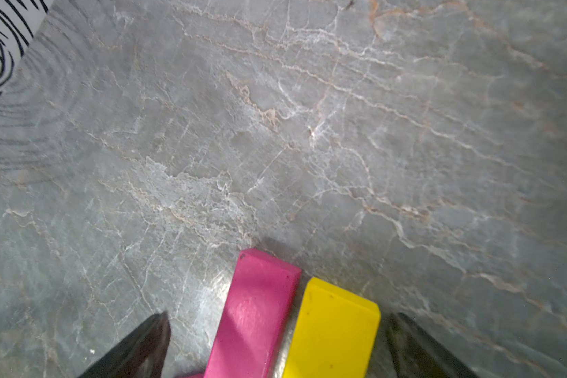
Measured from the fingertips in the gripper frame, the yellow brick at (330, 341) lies 20 millimetres right, 4 millimetres down and 4 millimetres back.
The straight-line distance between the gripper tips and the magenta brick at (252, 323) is 17 millimetres.
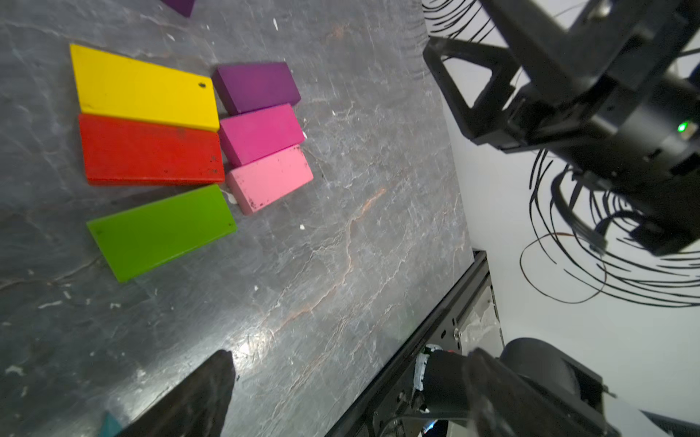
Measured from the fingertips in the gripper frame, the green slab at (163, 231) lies 97 millimetres left, 25 millimetres up and 50 millimetres forward.
